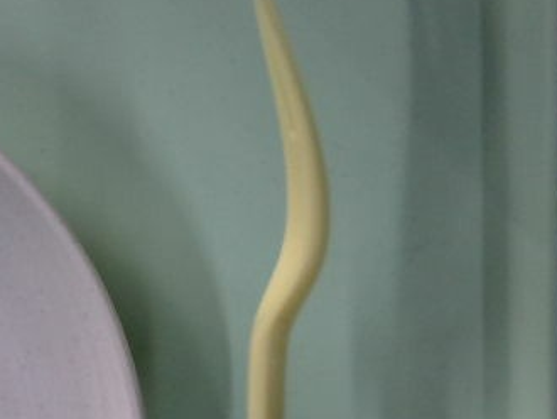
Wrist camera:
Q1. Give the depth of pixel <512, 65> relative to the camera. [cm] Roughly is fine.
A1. 19 centimeters

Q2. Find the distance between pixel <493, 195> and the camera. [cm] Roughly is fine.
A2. 19 centimeters

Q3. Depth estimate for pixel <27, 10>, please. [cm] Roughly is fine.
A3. 20 centimeters

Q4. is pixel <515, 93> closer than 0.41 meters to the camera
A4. Yes

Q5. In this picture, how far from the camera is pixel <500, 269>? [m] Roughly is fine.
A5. 0.19 meters

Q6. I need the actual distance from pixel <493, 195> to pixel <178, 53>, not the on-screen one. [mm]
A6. 85 millimeters

